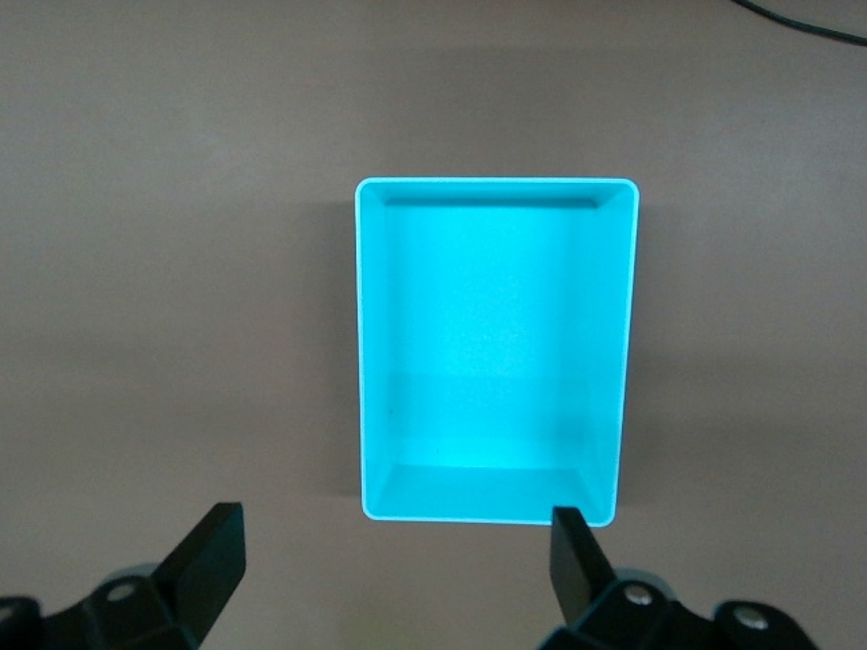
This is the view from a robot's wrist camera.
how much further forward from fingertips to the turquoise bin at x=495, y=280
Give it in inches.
15.8
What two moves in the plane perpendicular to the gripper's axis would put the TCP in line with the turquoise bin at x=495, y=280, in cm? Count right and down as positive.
+7.6, -6.3
